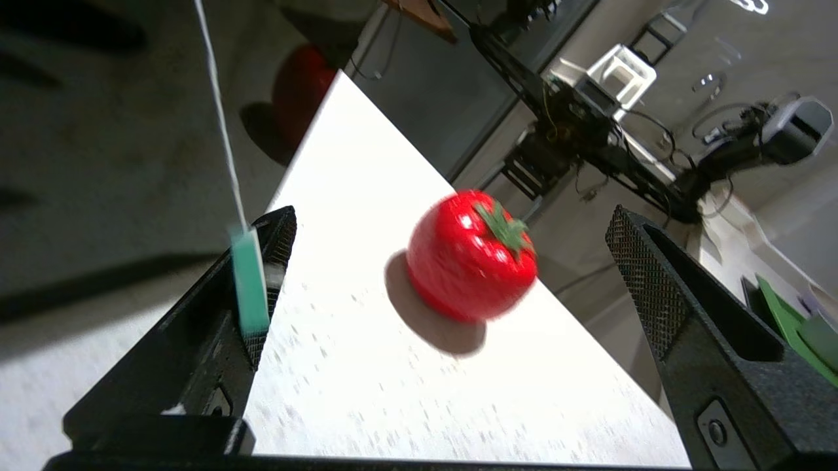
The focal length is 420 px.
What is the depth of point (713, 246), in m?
0.889
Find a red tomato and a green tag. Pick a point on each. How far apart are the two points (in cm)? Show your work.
Red tomato: pixel (472, 255), depth ~ 22.2 cm
Green tag: pixel (249, 287), depth ~ 8.6 cm
Gap across the image ~ 6.2 cm
Depth gap = 22.2 - 8.6 = 13.6 cm
Distance = sqrt(gap across the image**2 + depth gap**2) = sqrt(6.2**2 + 13.6**2) = 14.9 cm
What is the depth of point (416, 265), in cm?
24.1
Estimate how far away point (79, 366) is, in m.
0.142
